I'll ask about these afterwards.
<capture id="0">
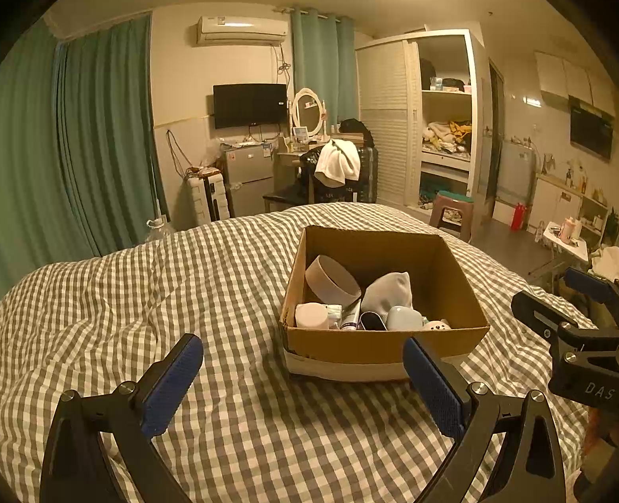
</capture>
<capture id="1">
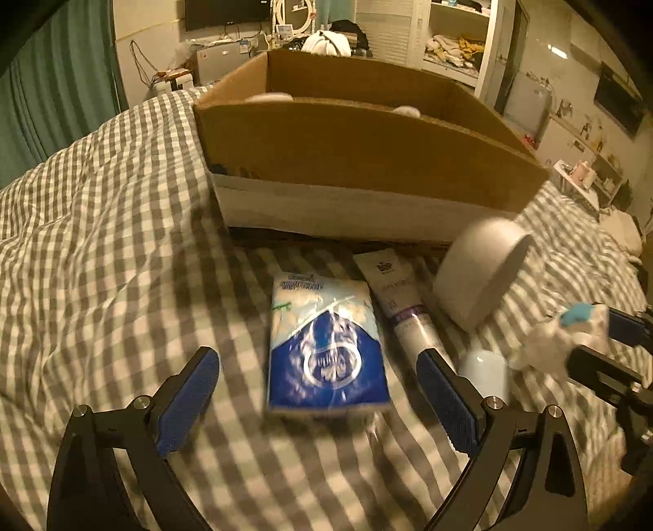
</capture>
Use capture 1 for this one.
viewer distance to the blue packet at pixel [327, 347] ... 0.1 m
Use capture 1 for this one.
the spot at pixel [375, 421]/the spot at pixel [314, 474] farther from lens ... the spot at pixel [375, 421]
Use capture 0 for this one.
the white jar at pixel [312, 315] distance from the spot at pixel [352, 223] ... 0.4 m
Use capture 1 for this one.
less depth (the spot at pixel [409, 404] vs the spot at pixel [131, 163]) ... the spot at pixel [409, 404]
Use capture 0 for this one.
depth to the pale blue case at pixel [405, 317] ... 0.3 m
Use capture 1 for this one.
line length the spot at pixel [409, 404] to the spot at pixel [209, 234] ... 0.2 m
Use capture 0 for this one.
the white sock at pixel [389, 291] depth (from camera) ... 0.3 m
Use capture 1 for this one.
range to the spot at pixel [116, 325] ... 0.1 m
